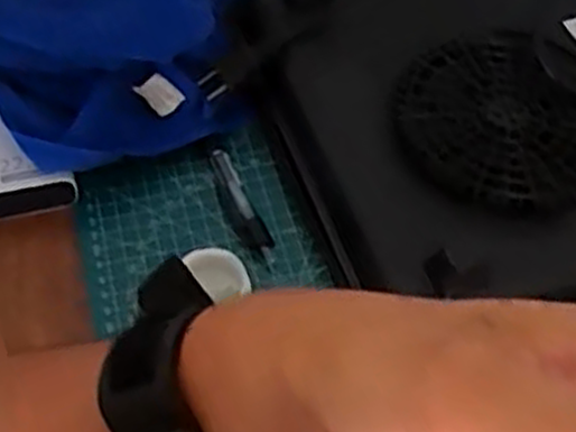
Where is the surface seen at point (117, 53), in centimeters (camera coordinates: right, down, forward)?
(-10.5, -9.9, 52.2)

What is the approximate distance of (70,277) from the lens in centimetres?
50.0

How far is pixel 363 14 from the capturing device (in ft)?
1.762

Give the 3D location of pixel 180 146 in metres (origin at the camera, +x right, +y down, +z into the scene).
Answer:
(-0.066, -0.043, 0.531)

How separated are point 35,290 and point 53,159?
0.076 meters

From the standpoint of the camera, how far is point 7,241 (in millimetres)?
513

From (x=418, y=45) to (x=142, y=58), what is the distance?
16.9 cm

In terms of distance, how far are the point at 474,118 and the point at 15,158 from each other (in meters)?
0.266

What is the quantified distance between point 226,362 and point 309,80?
0.318 m

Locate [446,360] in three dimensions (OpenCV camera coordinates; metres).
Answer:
(0.031, 0.028, 0.181)

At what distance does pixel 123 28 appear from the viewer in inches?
20.51

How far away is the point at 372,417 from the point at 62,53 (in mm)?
378

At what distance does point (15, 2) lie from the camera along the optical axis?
1.666 ft

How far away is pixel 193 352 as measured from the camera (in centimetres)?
26.6

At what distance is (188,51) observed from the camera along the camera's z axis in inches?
21.19

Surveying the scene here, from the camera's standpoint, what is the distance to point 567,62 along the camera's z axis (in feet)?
1.765

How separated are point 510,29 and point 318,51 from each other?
11.4 cm

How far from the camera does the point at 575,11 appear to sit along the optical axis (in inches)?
21.61
